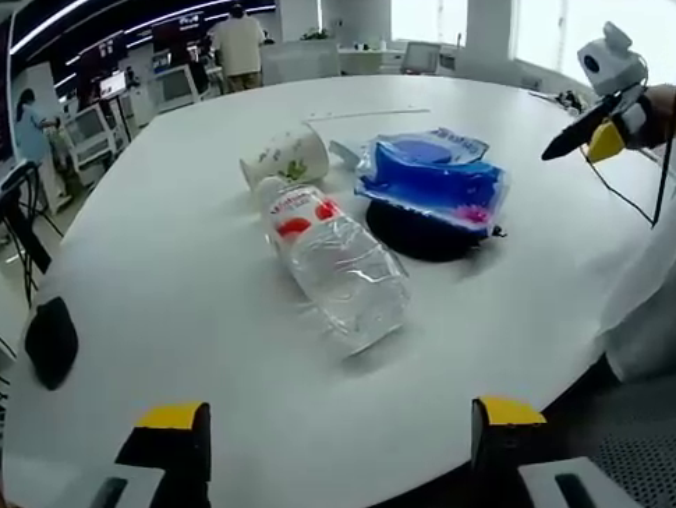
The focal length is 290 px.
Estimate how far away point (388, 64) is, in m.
2.73
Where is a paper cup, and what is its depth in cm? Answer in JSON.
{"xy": [287, 159], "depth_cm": 27.9}
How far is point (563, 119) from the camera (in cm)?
73.7
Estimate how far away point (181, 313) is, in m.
0.21
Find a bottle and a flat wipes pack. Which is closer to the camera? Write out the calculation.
Bottle: pixel (335, 267), depth: about 18.0 cm
Flat wipes pack: pixel (436, 183), depth: about 25.4 cm
Comparison: 18.0 < 25.4
Answer: bottle
